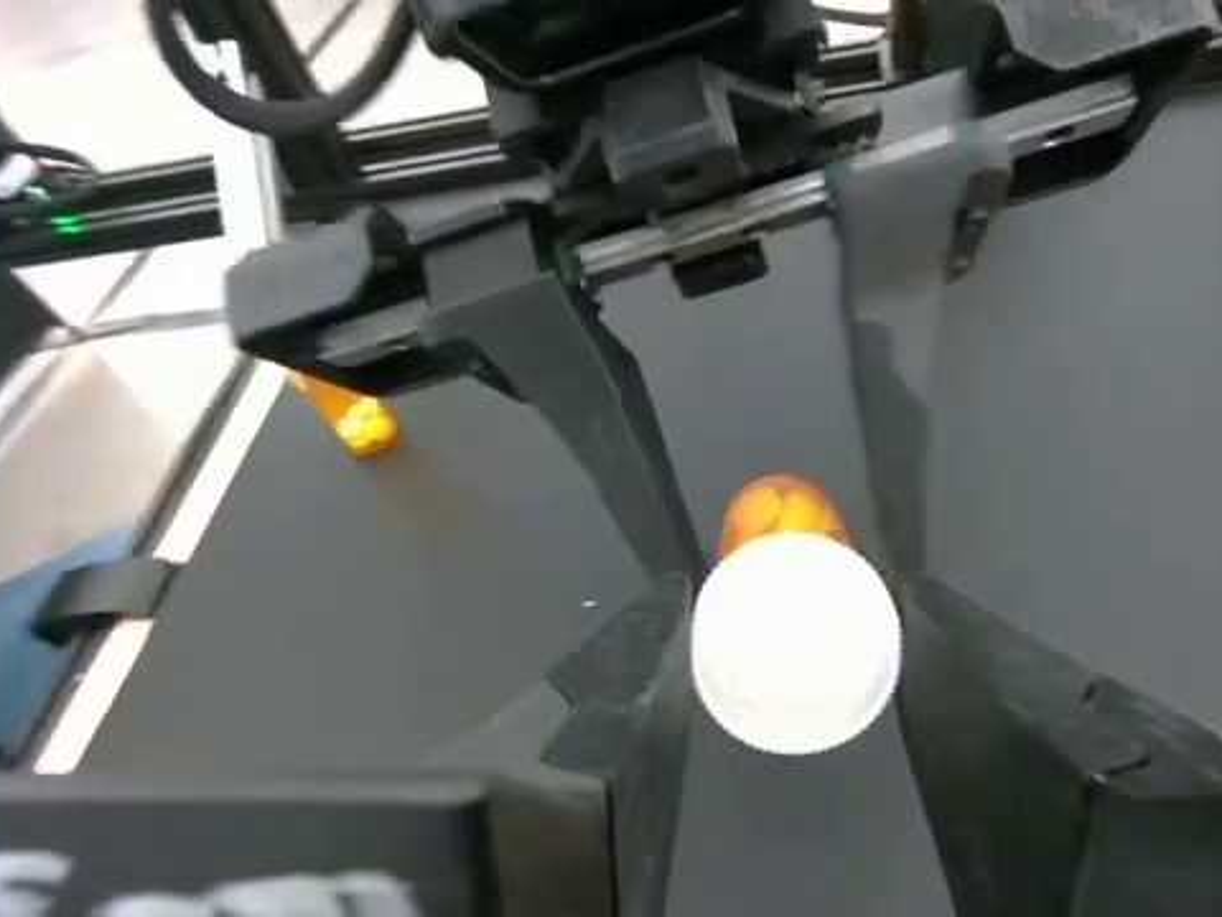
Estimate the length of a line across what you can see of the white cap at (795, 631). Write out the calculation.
Actual span: about 2.5 cm
Endpoints: (795, 533), (795, 752)
Span in pixels = 752 - 533 = 219 px
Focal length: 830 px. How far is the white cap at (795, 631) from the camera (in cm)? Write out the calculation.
Distance from the camera = focal length * actual span / span in pixels = 830 * 2.5 / 219 = 9.5 cm
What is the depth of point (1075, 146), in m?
0.173
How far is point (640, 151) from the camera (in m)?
0.136
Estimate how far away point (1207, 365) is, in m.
0.297
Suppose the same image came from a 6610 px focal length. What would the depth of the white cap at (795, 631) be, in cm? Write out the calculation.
Distance from the camera = focal length * actual span / span in pixels = 6610 * 2.5 / 219 = 75.5 cm
